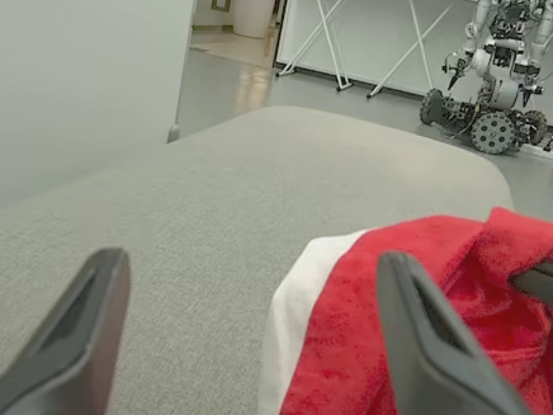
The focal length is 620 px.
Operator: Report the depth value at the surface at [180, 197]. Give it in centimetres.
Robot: 63.3 cm
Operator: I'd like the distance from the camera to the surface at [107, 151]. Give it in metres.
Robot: 1.194 m
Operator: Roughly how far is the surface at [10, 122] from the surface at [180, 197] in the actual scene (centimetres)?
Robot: 41.6 cm
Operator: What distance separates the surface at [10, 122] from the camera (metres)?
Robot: 0.899 m
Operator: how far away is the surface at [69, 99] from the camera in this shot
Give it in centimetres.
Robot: 102.9 cm
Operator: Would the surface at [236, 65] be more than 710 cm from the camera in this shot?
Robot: nope
